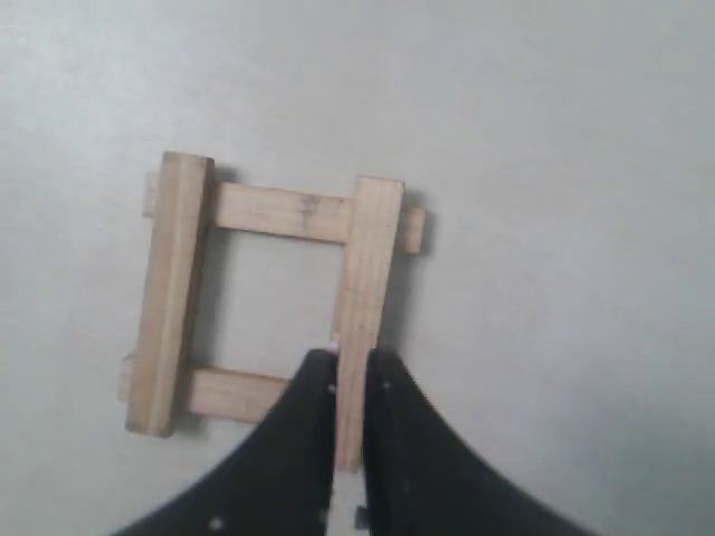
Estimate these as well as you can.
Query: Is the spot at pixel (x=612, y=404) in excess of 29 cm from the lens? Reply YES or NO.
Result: NO
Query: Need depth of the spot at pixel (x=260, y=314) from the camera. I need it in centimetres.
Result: 21.5 cm
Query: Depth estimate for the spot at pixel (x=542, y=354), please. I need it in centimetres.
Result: 20.5 cm
